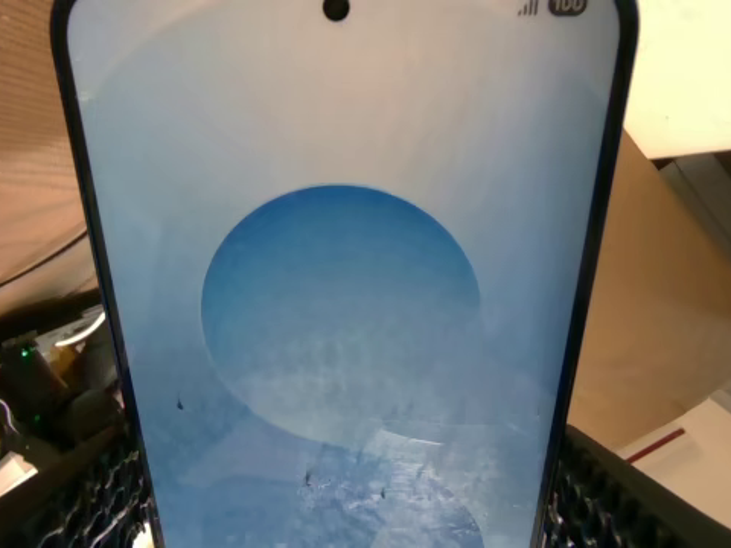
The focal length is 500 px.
**Question:** In this picture, how far from the camera is the phone seen at (343, 274), in centimetres?
**Answer:** 7.3

**Question:** In this picture, how far from the camera is the cardboard box seen at (679, 305), in centimetres?
**Answer:** 88.4

**Question:** In this picture, how far from the camera is the spot at (364, 276), in centimetres?
**Answer:** 7.4

